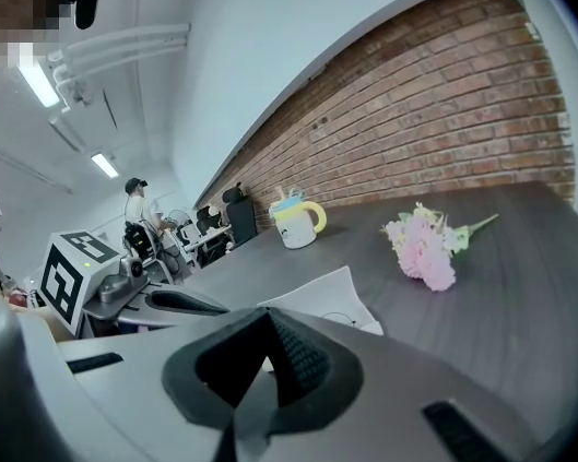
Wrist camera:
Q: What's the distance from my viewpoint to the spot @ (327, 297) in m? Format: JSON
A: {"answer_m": 0.25}
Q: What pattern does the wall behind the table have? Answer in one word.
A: Brick
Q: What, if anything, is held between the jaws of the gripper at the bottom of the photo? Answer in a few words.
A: Nothing, it's empty
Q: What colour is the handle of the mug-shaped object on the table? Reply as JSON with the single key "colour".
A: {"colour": "yellow"}
